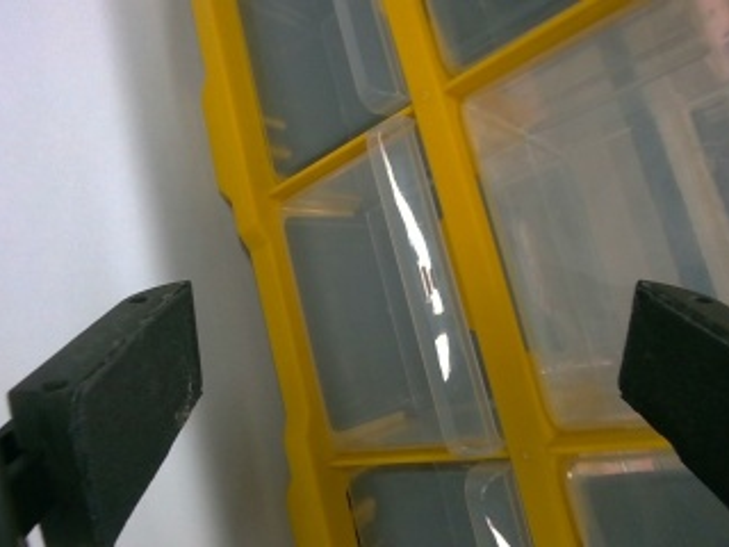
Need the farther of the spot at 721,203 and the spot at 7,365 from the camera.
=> The spot at 7,365
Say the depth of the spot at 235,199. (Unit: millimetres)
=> Around 225 millimeters
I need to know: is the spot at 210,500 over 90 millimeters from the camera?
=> Yep
